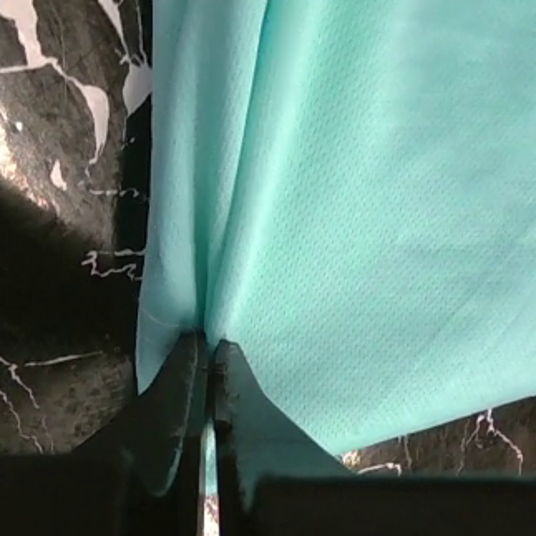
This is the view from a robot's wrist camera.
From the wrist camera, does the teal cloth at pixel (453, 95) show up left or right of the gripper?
right

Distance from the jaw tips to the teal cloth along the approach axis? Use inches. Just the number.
2.3

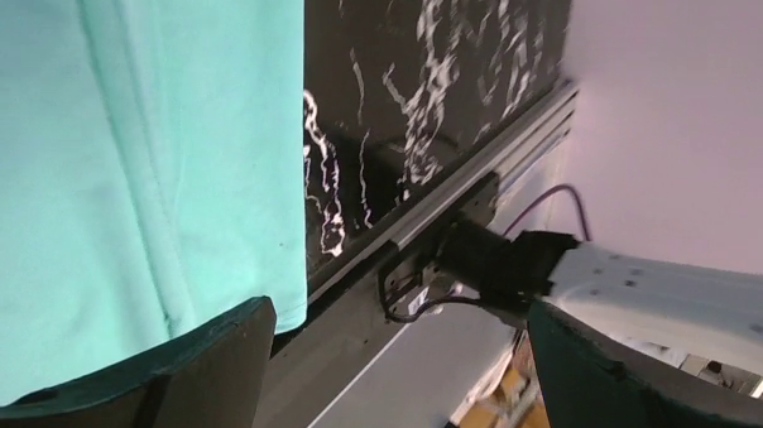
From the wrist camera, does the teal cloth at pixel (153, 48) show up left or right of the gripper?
left

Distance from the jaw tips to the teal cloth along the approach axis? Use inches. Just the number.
4.6

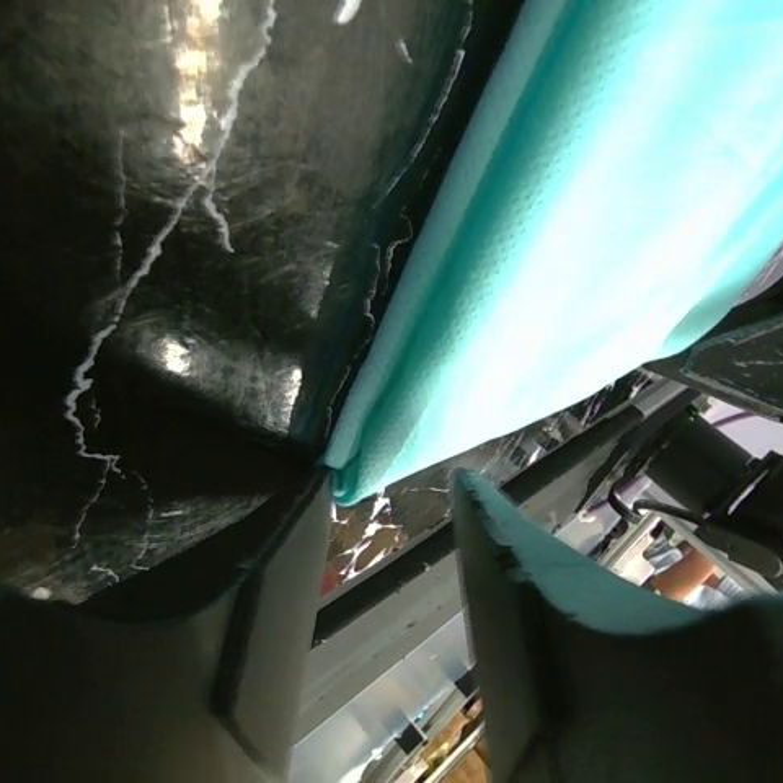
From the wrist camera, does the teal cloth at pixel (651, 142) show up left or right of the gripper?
right

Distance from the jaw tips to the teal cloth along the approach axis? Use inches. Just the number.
1.6

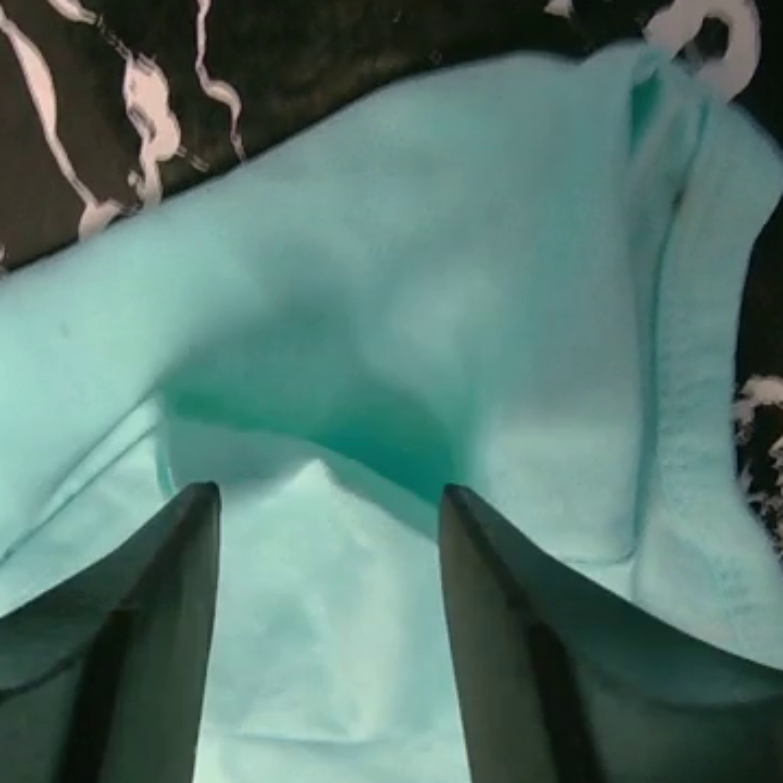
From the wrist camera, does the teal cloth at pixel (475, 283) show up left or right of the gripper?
right

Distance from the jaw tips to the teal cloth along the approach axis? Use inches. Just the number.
1.3

